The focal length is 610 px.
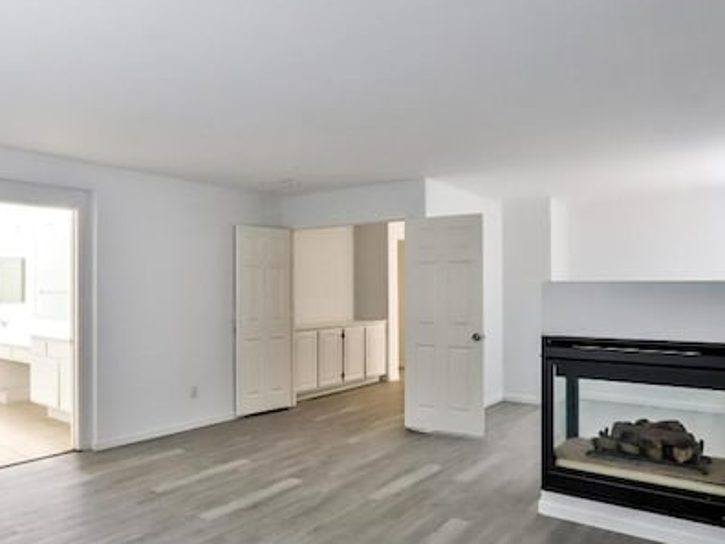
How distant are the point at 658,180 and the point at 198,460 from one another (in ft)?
16.5

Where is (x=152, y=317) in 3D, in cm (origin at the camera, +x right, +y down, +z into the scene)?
(-194, 42, 544)

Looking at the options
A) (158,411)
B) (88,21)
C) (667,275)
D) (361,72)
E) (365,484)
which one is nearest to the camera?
(88,21)

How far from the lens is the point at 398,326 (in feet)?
30.9

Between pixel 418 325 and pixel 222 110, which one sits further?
pixel 418 325

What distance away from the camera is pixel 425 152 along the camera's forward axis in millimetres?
4825

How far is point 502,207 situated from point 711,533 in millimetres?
4644

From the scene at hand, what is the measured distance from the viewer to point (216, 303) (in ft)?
20.1

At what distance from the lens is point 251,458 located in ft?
15.7

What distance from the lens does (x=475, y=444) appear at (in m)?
5.47

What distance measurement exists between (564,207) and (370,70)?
17.4ft

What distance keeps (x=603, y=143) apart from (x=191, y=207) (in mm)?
3614

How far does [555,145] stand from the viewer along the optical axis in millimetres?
4701

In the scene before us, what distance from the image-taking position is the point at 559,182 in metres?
6.29

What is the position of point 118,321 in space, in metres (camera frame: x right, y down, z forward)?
(-2.14, 0.43, 5.13)

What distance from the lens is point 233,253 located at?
630cm

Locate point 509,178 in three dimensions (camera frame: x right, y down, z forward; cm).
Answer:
(137, -89, 603)

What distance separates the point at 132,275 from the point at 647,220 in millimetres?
5638

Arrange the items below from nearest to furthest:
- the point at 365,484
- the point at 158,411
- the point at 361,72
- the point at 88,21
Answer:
the point at 88,21 < the point at 361,72 < the point at 365,484 < the point at 158,411

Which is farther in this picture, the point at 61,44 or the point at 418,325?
the point at 418,325

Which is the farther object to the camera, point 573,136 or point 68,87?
point 573,136

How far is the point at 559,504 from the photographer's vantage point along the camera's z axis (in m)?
3.81

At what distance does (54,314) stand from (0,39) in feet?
17.2
